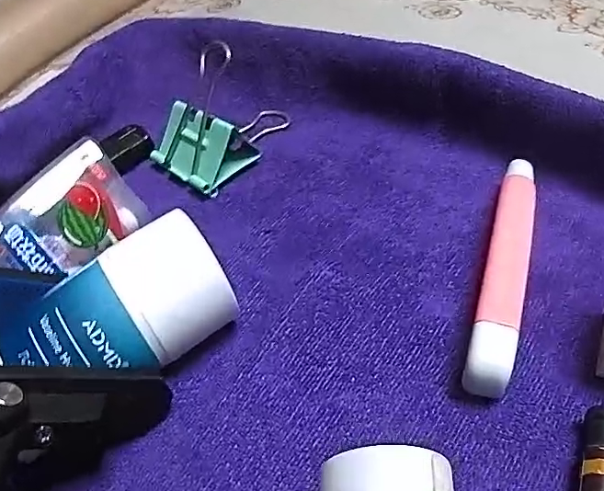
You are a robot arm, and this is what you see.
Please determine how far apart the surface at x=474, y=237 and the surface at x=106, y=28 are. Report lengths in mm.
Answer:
350 mm
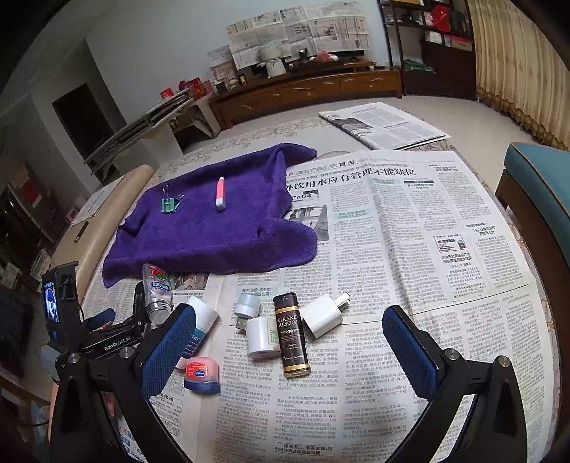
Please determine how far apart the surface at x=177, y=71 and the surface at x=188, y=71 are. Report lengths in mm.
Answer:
159 mm
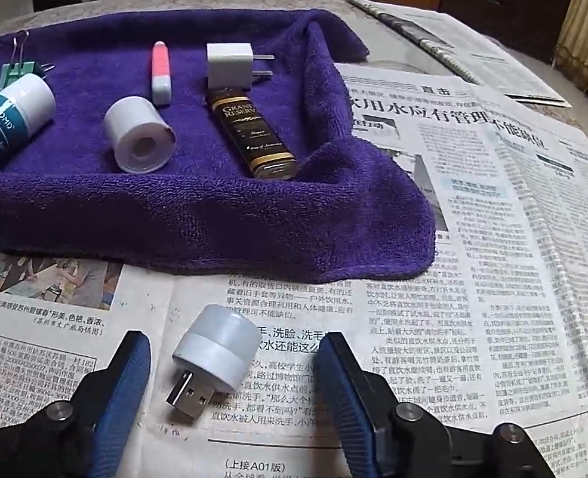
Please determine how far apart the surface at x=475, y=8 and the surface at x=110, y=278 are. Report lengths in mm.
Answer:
2460 mm
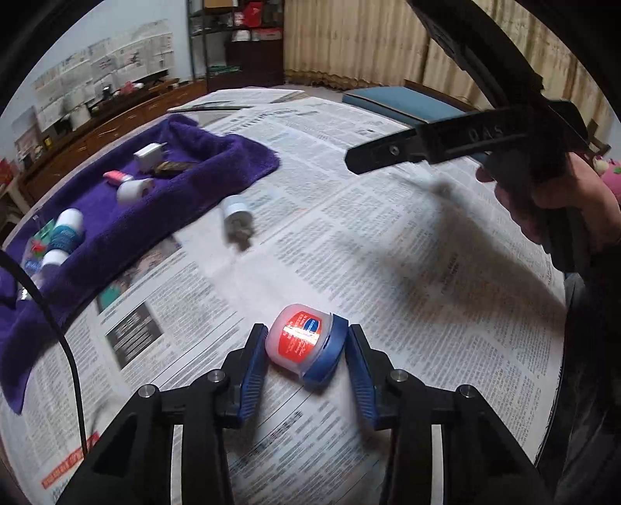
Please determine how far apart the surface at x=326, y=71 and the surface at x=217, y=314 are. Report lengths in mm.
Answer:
2757 mm
